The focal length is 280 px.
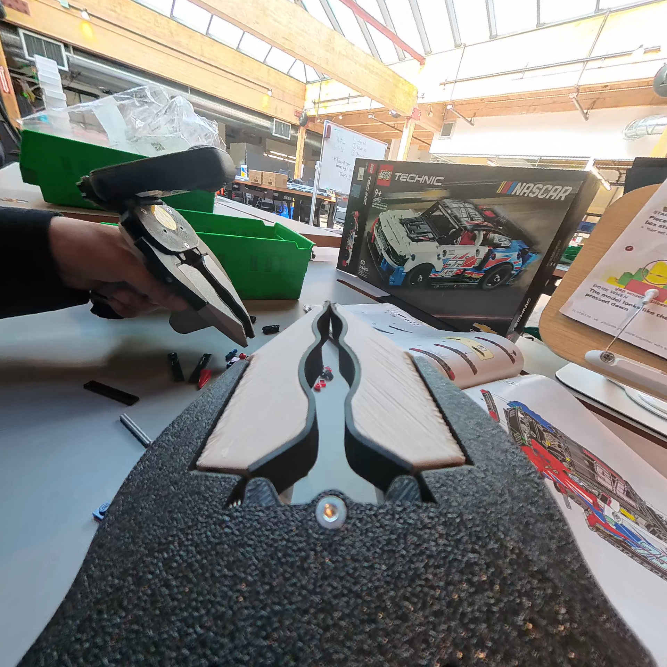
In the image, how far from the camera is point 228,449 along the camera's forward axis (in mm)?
67

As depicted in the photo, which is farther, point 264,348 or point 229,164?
point 229,164

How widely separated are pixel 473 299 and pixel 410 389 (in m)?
0.464

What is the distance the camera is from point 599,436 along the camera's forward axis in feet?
0.903

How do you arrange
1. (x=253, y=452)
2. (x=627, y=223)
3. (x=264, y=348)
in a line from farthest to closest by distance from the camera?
(x=627, y=223), (x=264, y=348), (x=253, y=452)

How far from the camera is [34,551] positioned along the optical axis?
13.8cm

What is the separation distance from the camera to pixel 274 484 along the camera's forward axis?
0.068m

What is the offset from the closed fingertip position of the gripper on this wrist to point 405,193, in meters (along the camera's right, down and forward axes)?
(0.147, -0.269, 0.414)

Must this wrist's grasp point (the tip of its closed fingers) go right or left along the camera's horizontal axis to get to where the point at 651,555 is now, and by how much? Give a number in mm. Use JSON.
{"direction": "right", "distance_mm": 216}

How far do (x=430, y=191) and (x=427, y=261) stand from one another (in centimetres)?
12.5

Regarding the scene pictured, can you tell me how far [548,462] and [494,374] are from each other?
10.6 centimetres

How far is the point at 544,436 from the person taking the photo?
253 mm

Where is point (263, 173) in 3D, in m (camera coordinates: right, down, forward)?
(-0.776, -1.769, 3.087)

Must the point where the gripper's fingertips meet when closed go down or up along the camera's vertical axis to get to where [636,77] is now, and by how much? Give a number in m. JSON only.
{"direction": "up", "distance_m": 3.673}

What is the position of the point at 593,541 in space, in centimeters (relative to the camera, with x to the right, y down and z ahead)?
(17.7, 14.1, 19.0)

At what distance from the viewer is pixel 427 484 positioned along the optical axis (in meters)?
0.060

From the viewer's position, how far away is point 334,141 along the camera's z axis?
9.464 ft

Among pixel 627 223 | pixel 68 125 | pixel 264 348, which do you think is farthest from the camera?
pixel 68 125

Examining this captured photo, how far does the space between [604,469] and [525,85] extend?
7.244m

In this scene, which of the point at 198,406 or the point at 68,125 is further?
the point at 68,125

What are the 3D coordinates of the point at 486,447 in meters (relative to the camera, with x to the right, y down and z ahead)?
(0.037, 0.028, 0.068)

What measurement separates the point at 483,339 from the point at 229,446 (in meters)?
0.359

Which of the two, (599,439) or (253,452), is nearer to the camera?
(253,452)

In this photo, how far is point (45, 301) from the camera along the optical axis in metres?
0.248

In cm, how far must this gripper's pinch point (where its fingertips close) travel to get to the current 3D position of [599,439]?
30.6

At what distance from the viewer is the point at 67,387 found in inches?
9.17

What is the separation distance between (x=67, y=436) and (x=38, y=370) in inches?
3.83
